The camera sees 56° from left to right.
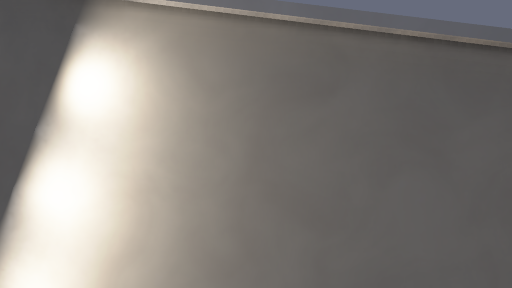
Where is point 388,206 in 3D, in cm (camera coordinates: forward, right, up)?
(191.7, 52.8, -24.9)

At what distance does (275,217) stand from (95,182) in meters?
0.766

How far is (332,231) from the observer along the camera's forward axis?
1942 millimetres

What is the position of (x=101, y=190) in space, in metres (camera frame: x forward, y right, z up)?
(2.015, -0.647, -0.195)

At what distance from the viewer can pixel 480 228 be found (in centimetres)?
189.2

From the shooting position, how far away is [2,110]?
2.031 metres

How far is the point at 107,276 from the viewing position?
2.035 meters

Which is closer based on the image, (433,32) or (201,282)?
(433,32)

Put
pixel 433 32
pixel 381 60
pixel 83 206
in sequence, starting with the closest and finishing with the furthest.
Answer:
pixel 433 32, pixel 381 60, pixel 83 206

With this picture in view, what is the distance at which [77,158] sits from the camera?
2015 mm

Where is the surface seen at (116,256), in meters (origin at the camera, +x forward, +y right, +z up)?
(2.026, -0.588, -0.474)

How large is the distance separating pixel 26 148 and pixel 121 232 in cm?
53.7

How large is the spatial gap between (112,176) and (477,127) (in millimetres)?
1479

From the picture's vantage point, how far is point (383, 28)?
5.927ft

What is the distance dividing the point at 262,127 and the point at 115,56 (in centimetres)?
67.1

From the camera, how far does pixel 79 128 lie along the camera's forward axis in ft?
6.584

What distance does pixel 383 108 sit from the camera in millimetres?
1896

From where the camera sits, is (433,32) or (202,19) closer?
(433,32)

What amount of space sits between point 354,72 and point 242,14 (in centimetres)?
50.0

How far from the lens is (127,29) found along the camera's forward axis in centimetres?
196.4

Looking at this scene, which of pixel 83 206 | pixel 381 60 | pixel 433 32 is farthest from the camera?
pixel 83 206

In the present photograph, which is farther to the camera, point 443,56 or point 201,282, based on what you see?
point 201,282

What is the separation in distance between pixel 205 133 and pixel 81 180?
1.852 feet
